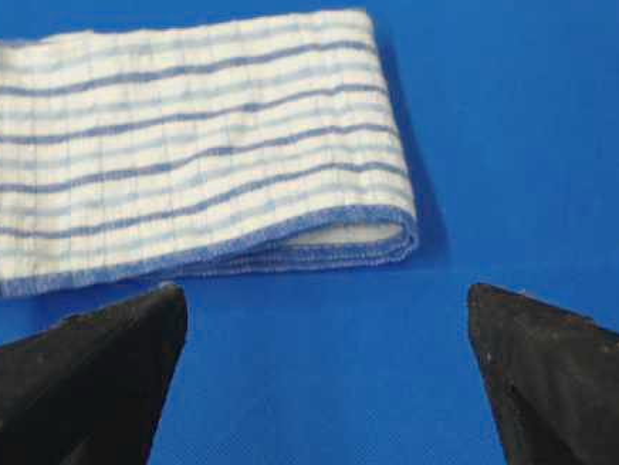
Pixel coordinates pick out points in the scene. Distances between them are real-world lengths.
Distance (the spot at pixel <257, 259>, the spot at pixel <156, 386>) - 206 millimeters
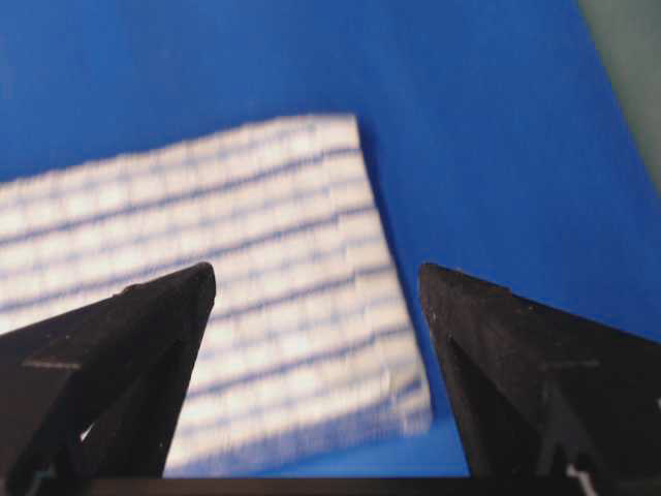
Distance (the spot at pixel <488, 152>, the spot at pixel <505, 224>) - 35 millimeters
